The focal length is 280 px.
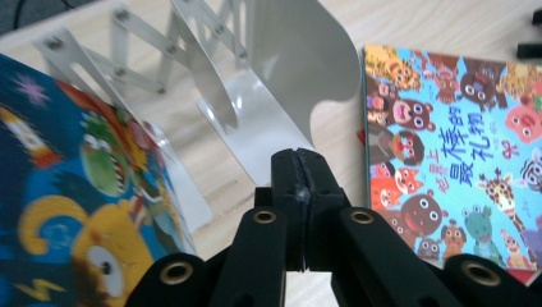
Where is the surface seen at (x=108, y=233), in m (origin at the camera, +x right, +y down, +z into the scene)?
(-0.108, 0.053, 0.182)

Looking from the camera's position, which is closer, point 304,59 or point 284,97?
point 304,59

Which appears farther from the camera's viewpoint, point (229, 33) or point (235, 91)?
point (235, 91)

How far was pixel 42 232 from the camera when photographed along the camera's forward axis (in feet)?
0.47

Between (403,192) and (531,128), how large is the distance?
0.20 metres

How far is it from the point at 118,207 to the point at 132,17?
142 mm

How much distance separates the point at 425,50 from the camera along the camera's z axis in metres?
0.41

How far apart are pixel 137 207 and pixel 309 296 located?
19.6 centimetres

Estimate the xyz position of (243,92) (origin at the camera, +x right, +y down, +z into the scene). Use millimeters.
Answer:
(-35, -78, 355)

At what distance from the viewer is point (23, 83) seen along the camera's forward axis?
0.18 metres

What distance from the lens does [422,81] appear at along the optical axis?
357 mm

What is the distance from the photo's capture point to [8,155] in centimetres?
14.5

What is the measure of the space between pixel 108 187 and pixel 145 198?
0.144 feet

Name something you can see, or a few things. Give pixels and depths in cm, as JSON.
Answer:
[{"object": "book cover", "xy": [78, 192], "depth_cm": 17.6}]

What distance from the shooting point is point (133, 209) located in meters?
0.22

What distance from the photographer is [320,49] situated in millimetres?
221

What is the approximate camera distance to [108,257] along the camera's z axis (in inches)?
6.76
